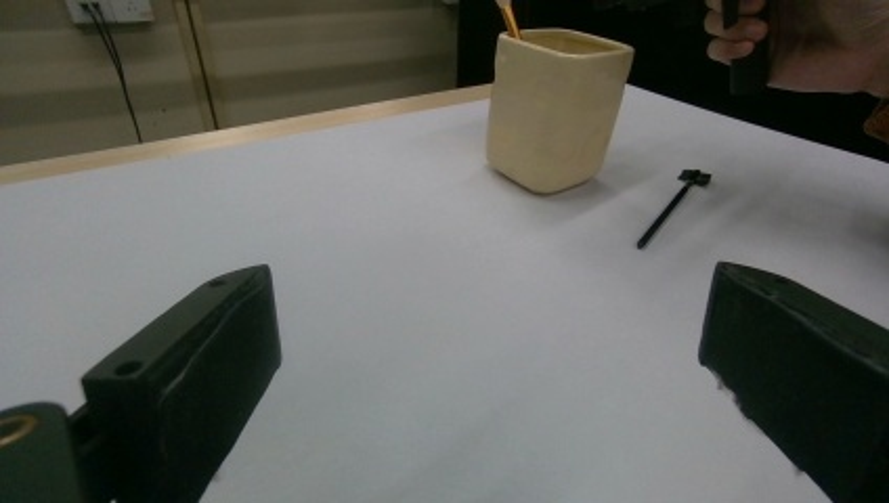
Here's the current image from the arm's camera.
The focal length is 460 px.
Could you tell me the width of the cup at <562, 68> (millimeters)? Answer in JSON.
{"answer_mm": 99}
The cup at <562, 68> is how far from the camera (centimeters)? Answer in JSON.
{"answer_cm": 30.8}
